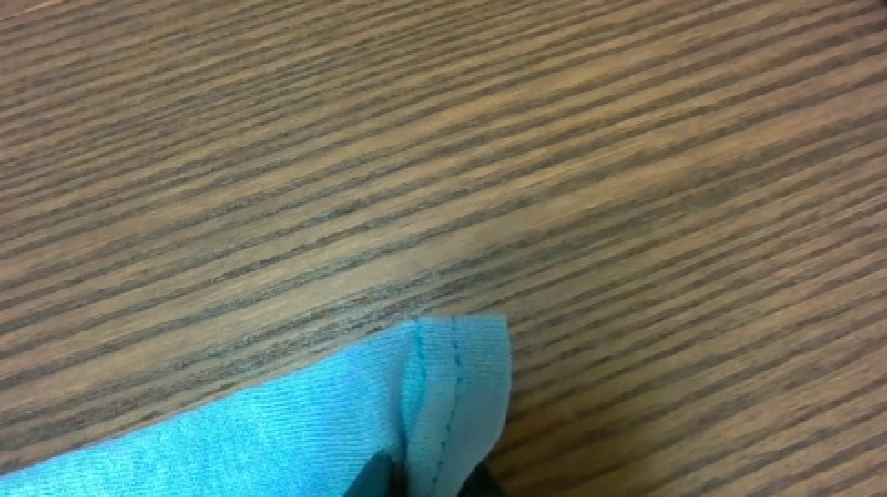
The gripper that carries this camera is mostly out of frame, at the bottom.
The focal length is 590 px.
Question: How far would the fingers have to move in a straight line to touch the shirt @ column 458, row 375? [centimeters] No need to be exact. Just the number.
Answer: 2

